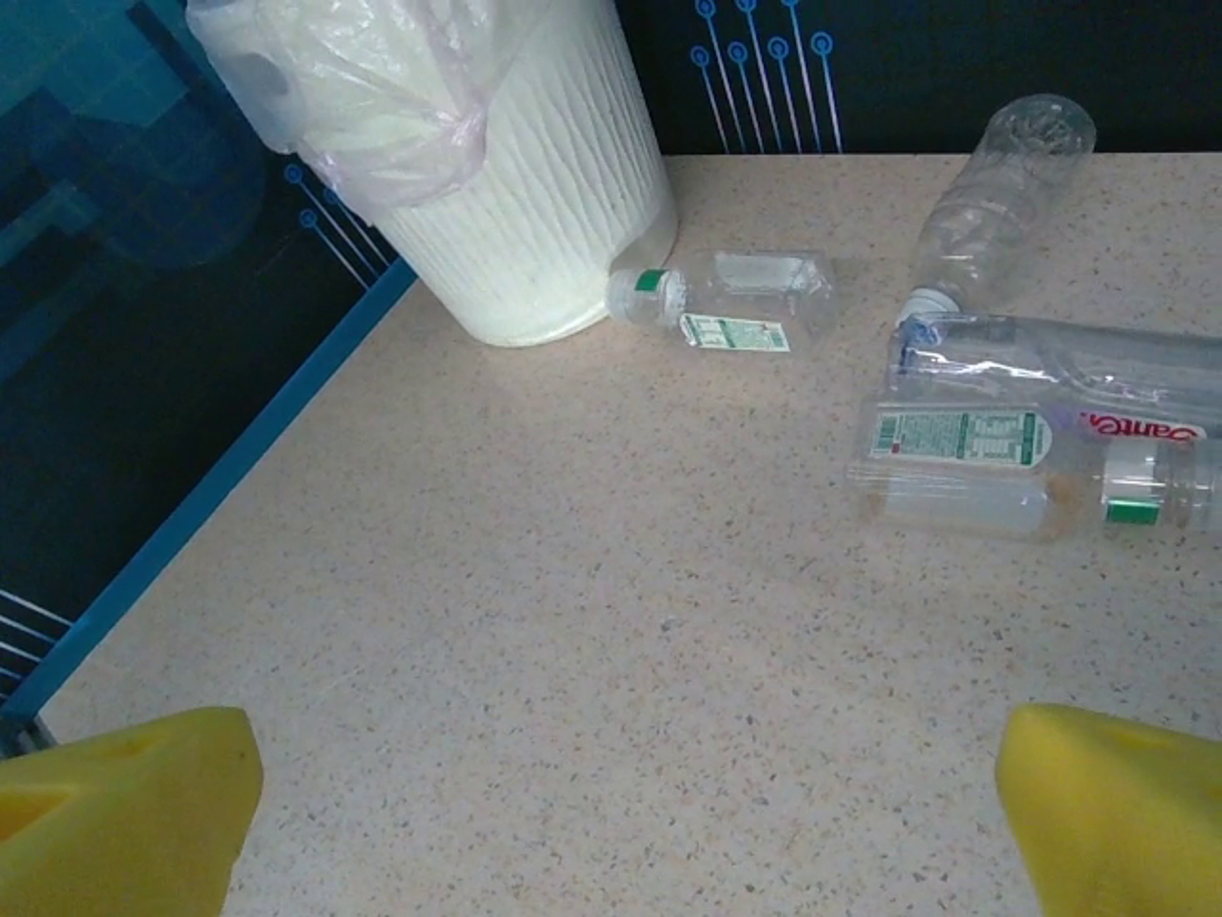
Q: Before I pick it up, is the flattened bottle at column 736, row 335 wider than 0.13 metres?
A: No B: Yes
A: A
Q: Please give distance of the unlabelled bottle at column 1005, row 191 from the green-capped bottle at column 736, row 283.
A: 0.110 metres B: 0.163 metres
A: B
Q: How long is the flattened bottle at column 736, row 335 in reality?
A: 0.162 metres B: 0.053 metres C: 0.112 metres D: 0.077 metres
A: A
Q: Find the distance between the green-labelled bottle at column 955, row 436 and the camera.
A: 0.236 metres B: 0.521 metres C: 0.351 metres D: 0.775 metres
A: C
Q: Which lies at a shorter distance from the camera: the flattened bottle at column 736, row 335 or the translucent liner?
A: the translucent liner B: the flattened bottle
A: A
